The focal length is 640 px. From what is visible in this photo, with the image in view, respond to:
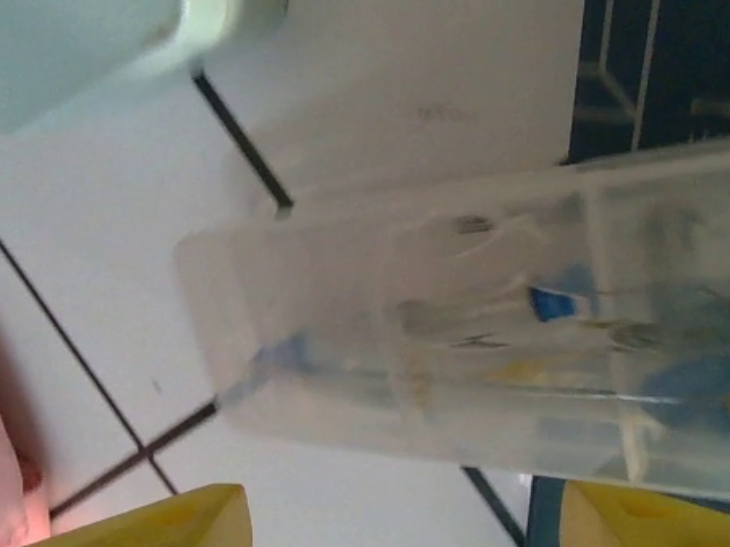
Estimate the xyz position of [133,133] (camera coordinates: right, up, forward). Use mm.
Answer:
(-52, 31, 145)

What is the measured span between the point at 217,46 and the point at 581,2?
58mm

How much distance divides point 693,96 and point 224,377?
0.12 m

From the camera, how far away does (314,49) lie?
0.11 m

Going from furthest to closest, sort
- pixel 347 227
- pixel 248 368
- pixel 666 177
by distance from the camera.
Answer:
pixel 248 368 → pixel 347 227 → pixel 666 177

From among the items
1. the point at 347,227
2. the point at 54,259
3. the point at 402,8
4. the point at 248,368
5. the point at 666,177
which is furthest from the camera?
the point at 54,259

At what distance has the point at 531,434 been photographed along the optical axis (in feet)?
0.38

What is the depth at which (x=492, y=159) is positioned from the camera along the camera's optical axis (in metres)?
0.10

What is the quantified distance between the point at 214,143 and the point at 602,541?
10.2 cm

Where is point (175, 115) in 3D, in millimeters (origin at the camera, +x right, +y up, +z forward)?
(-40, 33, 137)

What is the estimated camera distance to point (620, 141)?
8.8 centimetres

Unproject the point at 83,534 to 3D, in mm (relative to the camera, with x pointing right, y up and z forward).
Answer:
(-33, -31, 75)

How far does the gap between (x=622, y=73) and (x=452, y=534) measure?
0.328 ft

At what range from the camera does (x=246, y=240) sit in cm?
13.9

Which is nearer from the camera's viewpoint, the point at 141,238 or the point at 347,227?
the point at 347,227

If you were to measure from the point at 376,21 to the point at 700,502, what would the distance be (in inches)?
3.75

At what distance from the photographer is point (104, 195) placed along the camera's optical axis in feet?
0.52

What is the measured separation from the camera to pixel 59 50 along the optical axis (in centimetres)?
11.2

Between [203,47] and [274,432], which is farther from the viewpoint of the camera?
[274,432]

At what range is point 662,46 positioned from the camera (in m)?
0.08

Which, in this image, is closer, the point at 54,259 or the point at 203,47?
the point at 203,47

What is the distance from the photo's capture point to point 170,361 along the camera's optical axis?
16.8 cm

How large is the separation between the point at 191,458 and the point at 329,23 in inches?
4.88
